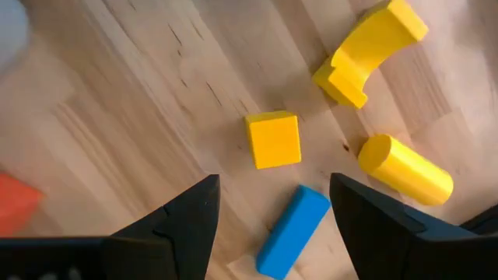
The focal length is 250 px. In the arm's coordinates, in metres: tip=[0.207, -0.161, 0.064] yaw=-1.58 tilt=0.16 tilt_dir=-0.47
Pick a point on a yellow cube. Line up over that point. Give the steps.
Yellow cube: at (273, 139)
Where the gripper would land: (264, 155)
Offset right in the image ≈ 0.005 m
Offset up in the image ≈ 0.009 m
Image right, in the arm's axes = (cos(yaw), sin(yaw)) = (cos(-1.58), sin(-1.58)) = (-0.009, -1.000)
Image up, in the arm's axes = (-sin(yaw), cos(yaw)) = (1.000, -0.009)
Move = offset right × image right + offset up × image up = 0.005 × (-0.009, -1.000) + 0.009 × (1.000, -0.009) = (0.009, -0.005) m
Target = tip + move = (0.207, -0.161) + (0.009, -0.005) = (0.216, -0.166) m
Length of the move = √(0.009² + (-0.005)²) = 0.010 m
Lined up to begin with (within 0.02 m)? 0.010 < 0.02, so yes
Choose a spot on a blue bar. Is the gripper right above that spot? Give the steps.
Blue bar: at (293, 230)
Where the gripper would land: (264, 155)
Offset right in the image ≈ 0.025 m
Offset up in the image ≈ -0.066 m
Image right, in the arm's axes = (cos(yaw), sin(yaw)) = (cos(-1.58), sin(-1.58)) = (-0.009, -1.000)
Image up, in the arm's axes = (-sin(yaw), cos(yaw)) = (1.000, -0.009)
Move = offset right × image right + offset up × image up = 0.025 × (-0.009, -1.000) + (-0.066) × (1.000, -0.009) = (-0.066, -0.024) m
Target = tip + move = (0.207, -0.161) + (-0.066, -0.024) = (0.141, -0.185) m
Length of the move = √((-0.066)² + (-0.024)²) = 0.070 m
Lined up (within 0.02 m)? 0.070 ≥ 0.02, so no
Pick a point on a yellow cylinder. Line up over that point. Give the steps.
Yellow cylinder: at (405, 169)
Where the gripper would land: (264, 155)
Offset right in the image ≈ 0.096 m
Offset up in the image ≈ -0.014 m
Image right, in the arm's axes = (cos(yaw), sin(yaw)) = (cos(-1.58), sin(-1.58)) = (-0.009, -1.000)
Image up, in the arm's axes = (-sin(yaw), cos(yaw)) = (1.000, -0.009)
Move = offset right × image right + offset up × image up = 0.096 × (-0.009, -1.000) + (-0.014) × (1.000, -0.009) = (-0.015, -0.096) m
Target = tip + move = (0.207, -0.161) + (-0.015, -0.096) = (0.192, -0.257) m
Length of the move = √((-0.015)² + (-0.096)²) = 0.097 m
Lined up to begin with (within 0.02 m)? 0.097 ≥ 0.02, so no
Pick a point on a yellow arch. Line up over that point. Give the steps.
Yellow arch: at (369, 50)
Where the gripper would land: (264, 155)
Offset right in the image ≈ 0.070 m
Offset up in the image ≈ 0.064 m
Image right, in the arm's axes = (cos(yaw), sin(yaw)) = (cos(-1.58), sin(-1.58)) = (-0.009, -1.000)
Image up, in the arm's axes = (-sin(yaw), cos(yaw)) = (1.000, -0.009)
Move = offset right × image right + offset up × image up = 0.070 × (-0.009, -1.000) + 0.064 × (1.000, -0.009) = (0.063, -0.071) m
Target = tip + move = (0.207, -0.161) + (0.063, -0.071) = (0.270, -0.232) m
Length of the move = √(0.063² + (-0.071)²) = 0.095 m
Lined up to begin with (within 0.02 m)? 0.095 ≥ 0.02, so no
